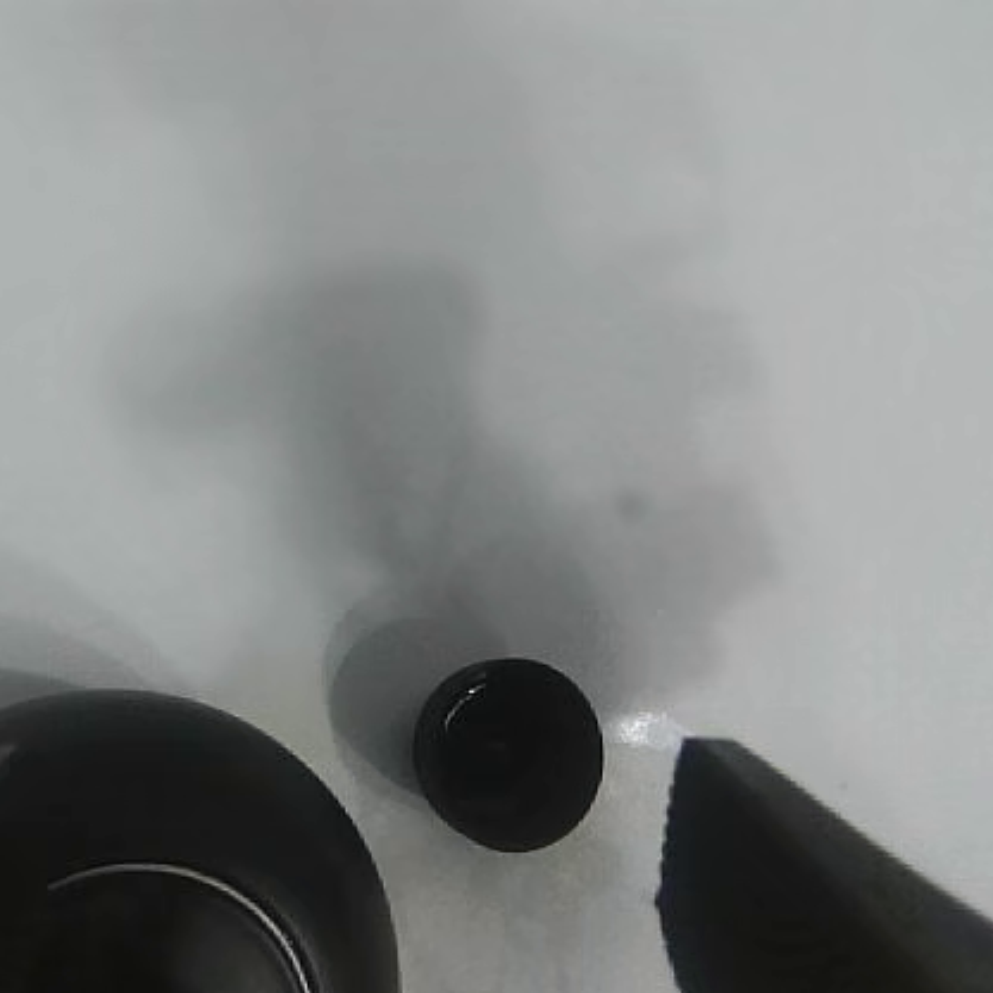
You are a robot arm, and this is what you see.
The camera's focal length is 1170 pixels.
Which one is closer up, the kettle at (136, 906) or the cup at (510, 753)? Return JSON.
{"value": "kettle"}
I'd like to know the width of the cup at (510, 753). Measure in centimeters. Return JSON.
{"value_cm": 5.8}
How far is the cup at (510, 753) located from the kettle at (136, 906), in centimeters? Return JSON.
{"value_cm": 14.1}
